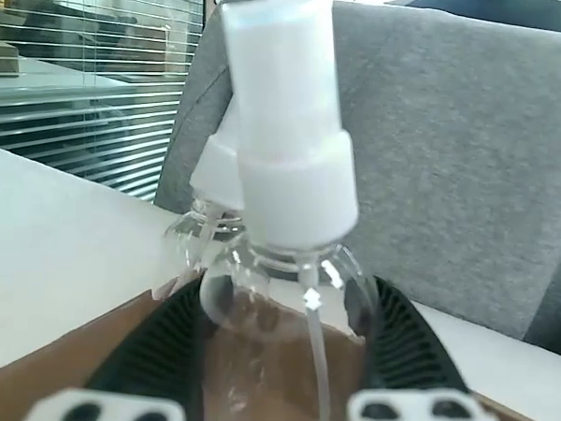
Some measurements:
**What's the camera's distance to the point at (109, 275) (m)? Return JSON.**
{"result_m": 0.30}

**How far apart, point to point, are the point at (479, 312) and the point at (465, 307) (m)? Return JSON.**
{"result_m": 0.01}

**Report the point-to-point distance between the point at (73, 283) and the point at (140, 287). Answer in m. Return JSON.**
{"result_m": 0.04}

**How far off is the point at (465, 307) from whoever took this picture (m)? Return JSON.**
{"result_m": 0.31}

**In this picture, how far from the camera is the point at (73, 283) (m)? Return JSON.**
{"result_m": 0.28}

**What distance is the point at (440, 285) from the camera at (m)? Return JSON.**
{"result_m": 0.31}

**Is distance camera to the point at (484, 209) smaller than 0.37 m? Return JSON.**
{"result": true}

